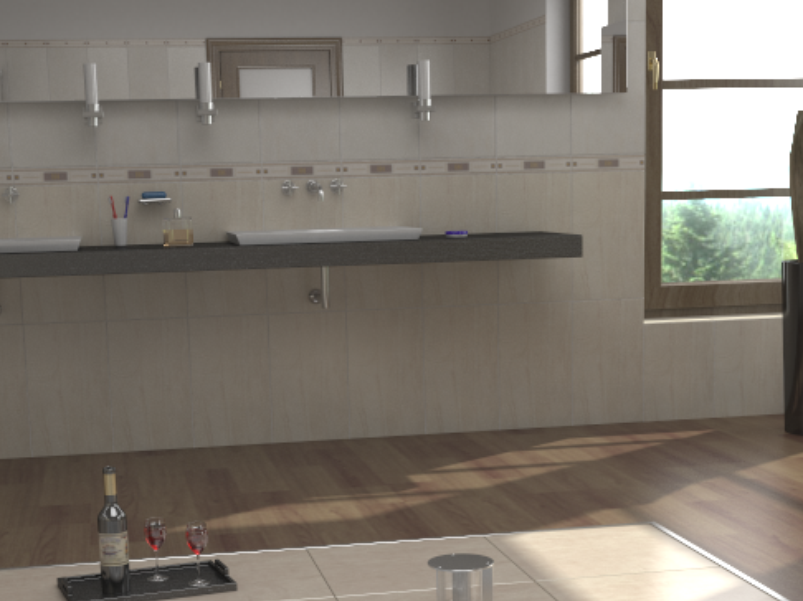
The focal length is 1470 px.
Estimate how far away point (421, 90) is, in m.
5.377
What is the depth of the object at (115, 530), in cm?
357.2
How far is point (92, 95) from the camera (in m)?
5.157
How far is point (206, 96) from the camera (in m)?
5.230
